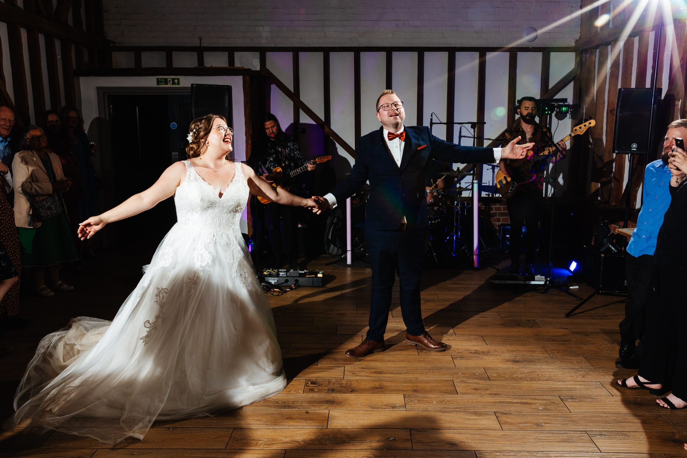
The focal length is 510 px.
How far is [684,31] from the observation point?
4.76 metres

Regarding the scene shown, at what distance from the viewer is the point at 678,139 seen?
8.64 ft

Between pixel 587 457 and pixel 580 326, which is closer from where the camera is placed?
pixel 587 457

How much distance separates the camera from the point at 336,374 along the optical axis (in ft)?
10.4

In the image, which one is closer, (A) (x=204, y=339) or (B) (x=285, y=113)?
(A) (x=204, y=339)

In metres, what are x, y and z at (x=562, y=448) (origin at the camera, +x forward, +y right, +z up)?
(2.38, 1.03, -1.03)

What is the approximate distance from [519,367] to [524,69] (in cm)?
549

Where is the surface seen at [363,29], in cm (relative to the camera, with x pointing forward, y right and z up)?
(748, 30, 295)

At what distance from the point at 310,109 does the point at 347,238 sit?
240cm

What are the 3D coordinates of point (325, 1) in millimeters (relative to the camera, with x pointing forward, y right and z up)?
(7418, -262, 3343)

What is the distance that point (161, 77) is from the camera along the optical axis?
22.4 feet

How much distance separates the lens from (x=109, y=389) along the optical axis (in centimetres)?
262

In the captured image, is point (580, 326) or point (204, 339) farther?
point (580, 326)

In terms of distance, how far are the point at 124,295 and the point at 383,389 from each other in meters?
3.13

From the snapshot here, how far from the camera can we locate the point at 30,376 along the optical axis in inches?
113

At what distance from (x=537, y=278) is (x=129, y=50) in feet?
21.5

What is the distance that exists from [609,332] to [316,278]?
8.93ft

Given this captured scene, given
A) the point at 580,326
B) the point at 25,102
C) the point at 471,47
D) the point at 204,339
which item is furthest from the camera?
the point at 471,47

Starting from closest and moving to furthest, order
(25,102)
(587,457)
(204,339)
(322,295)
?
(587,457) → (204,339) → (322,295) → (25,102)

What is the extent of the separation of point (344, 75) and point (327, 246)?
2.62 m

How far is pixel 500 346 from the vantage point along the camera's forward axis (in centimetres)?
364

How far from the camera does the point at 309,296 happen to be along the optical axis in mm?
4949

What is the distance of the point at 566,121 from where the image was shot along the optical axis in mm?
7504
